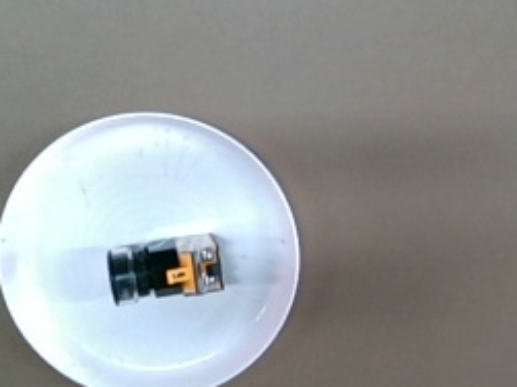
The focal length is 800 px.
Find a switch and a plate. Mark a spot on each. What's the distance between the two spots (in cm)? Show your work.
Switch: pixel (165, 270), depth ≈ 47.4 cm
Plate: pixel (83, 206), depth ≈ 49.9 cm
Gap across the image ≈ 6.7 cm
Depth gap = 49.9 − 47.4 = 2.5 cm
Distance = √(gap across the image² + depth gap²) = √(6.7² + 2.5²) = 7.2 cm
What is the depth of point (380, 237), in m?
0.516
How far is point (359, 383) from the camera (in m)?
0.534
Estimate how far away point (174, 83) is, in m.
0.490
